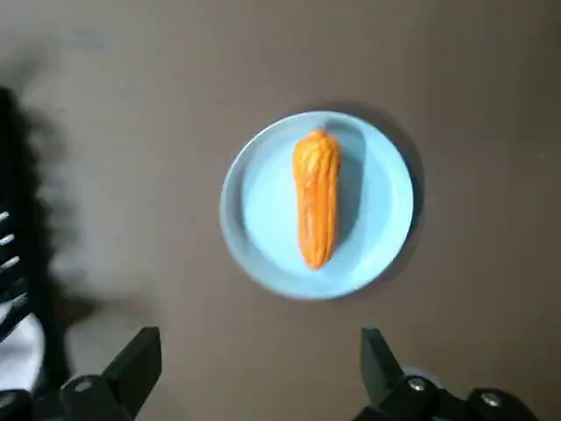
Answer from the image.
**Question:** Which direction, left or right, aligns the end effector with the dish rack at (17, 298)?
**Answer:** left

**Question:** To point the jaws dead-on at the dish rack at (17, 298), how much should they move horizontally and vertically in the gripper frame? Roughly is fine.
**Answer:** left by 25 centimetres, down by 5 centimetres

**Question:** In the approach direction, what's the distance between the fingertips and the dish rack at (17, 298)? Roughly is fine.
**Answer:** about 17 centimetres

